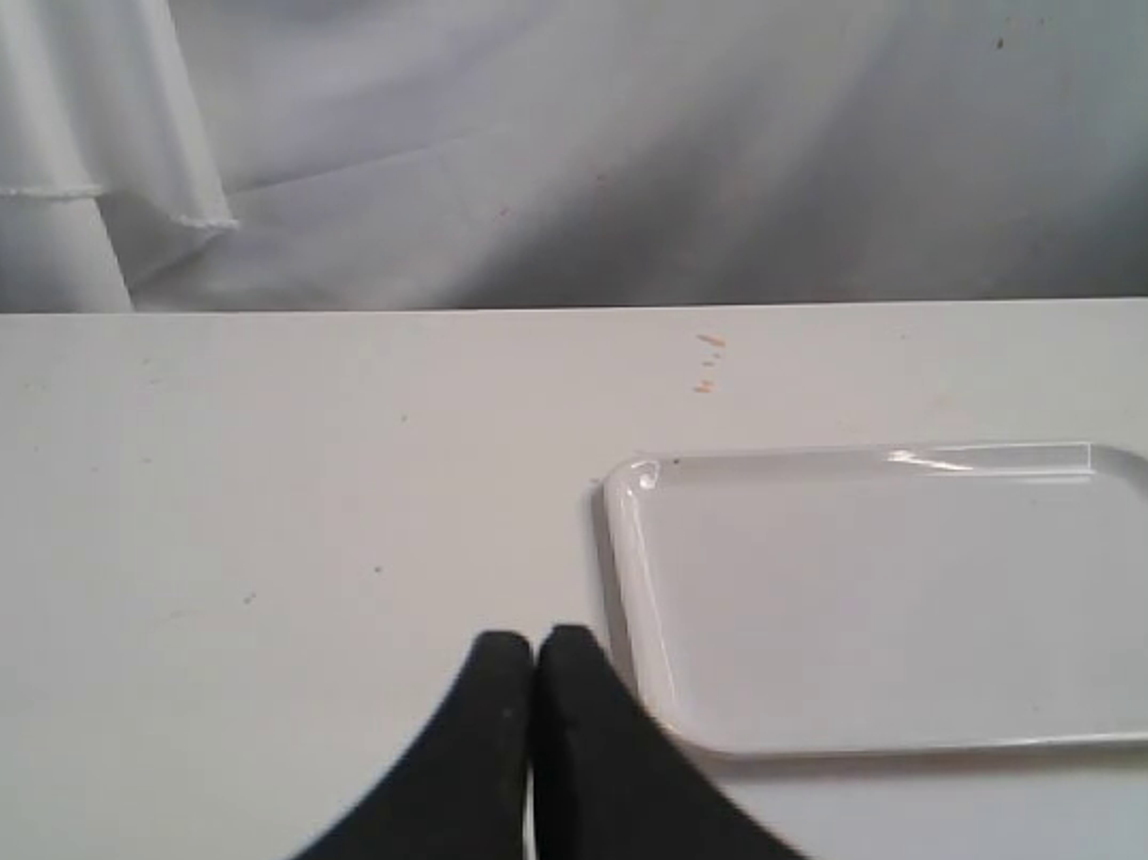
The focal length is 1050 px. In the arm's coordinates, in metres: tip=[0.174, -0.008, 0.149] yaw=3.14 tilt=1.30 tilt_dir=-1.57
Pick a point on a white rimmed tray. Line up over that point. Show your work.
White rimmed tray: pixel (901, 598)
Going straight down, the gripper lands: below the picture
Error right in the picture: about 0.150 m
Error up in the picture: about 0.238 m
Picture right, in the arm's axes = (cos(yaw), sin(yaw)) = (cos(3.14), sin(3.14)) = (-1.000, 0.002)
Picture up, in the arm's axes = (-sin(yaw), cos(yaw)) = (-0.002, -1.000)
Move = error right * picture right + error up * picture up = 0.150 * (-1.000, 0.002) + 0.238 * (-0.002, -1.000) = (-0.150, -0.238) m
Target = tip + move = (0.174, -0.008) + (-0.150, -0.238) = (0.024, -0.246) m
Length of the move = sqrt((-0.150)^2 + (-0.238)^2) = 0.281 m
Lined up to begin with (within 0.02 m)? 0.281 >= 0.02, so no
